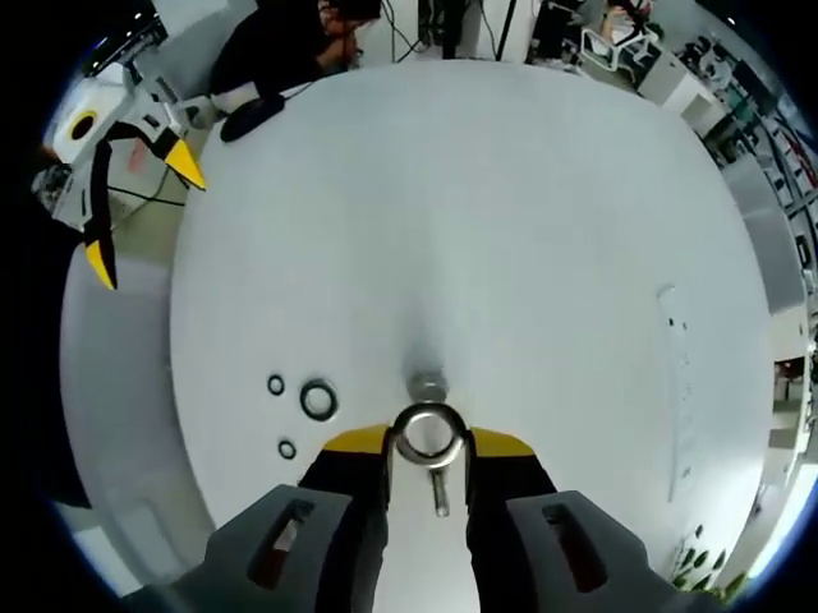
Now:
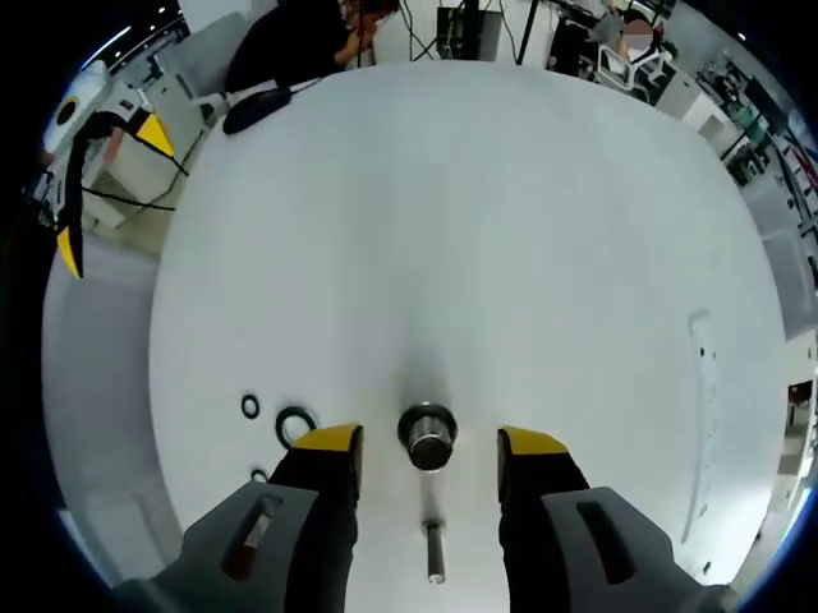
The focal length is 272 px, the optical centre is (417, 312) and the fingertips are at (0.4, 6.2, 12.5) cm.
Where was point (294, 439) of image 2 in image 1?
[317, 409]
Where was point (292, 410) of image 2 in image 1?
[314, 383]
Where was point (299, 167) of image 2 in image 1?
[300, 175]
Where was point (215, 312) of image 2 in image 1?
[235, 306]
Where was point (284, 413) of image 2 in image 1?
[307, 386]
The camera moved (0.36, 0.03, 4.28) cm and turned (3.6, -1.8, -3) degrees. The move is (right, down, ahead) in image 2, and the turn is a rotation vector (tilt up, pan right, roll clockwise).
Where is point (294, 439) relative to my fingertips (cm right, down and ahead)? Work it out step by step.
Same point in image 1: (317, 409)
Lens distortion: too large to triangulate
Depth by eye ≈ 16.3 cm
Right of the camera ≈ -8.7 cm
Down from the camera ≈ 9.0 cm
From the fingertips = (right, down, depth) - fingertips = (-8.7, 9.0, 16.3) - (0.4, 6.2, 12.5) = (-9.1, 2.8, 3.8) cm
Between the fingers? no
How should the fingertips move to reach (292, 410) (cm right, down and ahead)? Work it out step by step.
Same point in image 1: (314, 383)
Lens distortion: too large to triangulate
Depth by eye ≈ 16.8 cm
Right of the camera ≈ -8.8 cm
Down from the camera ≈ 6.9 cm
From the fingertips = (right, down, depth) - fingertips = (-8.8, 6.9, 16.8) - (0.4, 6.2, 12.5) = (-9.2, 0.7, 4.3) cm
Between the fingers? no
